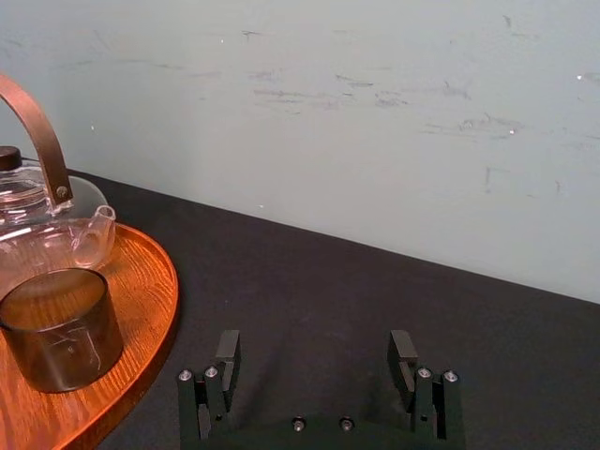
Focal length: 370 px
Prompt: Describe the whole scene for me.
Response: A wooden tray at the left holds a clear glass teapot with a brown handle and a dark see-through cup. It sits on a black surface against a pale, scuffed wall. Two black gripper fingers show at the bottom, with nothing between them.

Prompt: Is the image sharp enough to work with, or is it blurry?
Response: It's a bit soft and grainy, but the main shapes are clear enough to make out.

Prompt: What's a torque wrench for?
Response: It tightens a bolt or nut to a set torque so it isn't left too loose or overtightened.

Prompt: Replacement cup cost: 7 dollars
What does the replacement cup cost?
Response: The replacement cup costs 7 dollars.

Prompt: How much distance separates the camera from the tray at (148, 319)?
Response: 0.32 metres

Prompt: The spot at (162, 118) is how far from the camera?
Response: 0.49 metres

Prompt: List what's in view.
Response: A glass teapot, a dark translucent cup, a wooden tray, a black surface, a pale scuffed wall and black gripper fingers.

